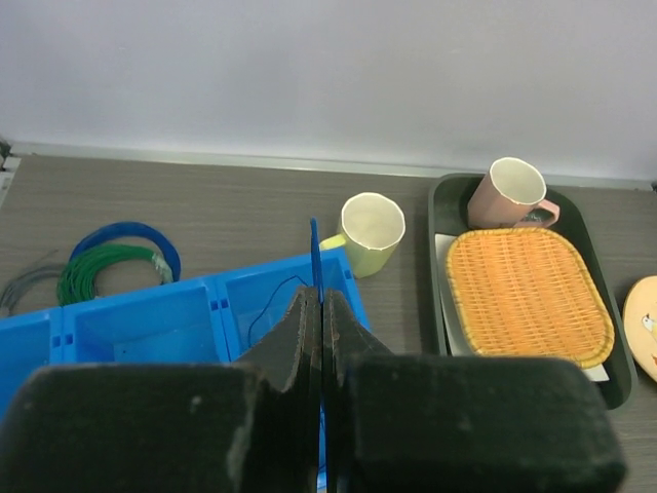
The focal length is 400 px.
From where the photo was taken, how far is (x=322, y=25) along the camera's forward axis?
49.1cm

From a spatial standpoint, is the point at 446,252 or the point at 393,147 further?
the point at 393,147

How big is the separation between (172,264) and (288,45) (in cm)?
32.8

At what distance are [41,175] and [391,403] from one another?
28.78 inches

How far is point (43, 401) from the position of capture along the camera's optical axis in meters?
0.032

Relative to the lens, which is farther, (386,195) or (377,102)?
(386,195)

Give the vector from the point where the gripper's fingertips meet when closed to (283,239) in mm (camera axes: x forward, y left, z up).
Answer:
(451, 64, 31)

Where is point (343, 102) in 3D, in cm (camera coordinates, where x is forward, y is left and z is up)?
(59.5, -2.0, 21.6)

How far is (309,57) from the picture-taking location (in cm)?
52.9

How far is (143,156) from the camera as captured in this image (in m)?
0.646

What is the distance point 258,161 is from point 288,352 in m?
0.617

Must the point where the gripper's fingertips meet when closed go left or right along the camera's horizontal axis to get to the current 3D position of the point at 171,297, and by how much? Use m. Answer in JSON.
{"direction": "left", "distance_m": 0.166}

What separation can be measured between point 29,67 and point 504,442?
2.276 ft

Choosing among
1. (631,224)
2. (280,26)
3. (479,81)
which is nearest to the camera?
(280,26)

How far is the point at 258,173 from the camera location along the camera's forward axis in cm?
65.4

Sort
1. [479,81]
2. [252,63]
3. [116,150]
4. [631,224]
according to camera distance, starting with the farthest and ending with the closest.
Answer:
[631,224] → [116,150] → [479,81] → [252,63]

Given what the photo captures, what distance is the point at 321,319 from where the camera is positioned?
0.109m

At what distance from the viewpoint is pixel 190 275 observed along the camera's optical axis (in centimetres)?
55.5

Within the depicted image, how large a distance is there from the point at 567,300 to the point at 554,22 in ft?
1.163

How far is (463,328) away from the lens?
1.607ft

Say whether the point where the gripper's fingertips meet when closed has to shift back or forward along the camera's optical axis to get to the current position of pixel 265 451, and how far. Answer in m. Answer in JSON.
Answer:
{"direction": "back", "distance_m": 0.107}

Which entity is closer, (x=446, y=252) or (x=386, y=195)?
(x=446, y=252)

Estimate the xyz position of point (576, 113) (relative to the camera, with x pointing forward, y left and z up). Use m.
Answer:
(0.626, -0.387, 0.212)

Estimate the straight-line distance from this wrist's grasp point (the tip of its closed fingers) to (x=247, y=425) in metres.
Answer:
0.116

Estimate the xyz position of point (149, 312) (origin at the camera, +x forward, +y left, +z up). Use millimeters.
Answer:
(447, 201, -71)

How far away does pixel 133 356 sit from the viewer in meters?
0.490

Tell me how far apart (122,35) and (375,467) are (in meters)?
0.601
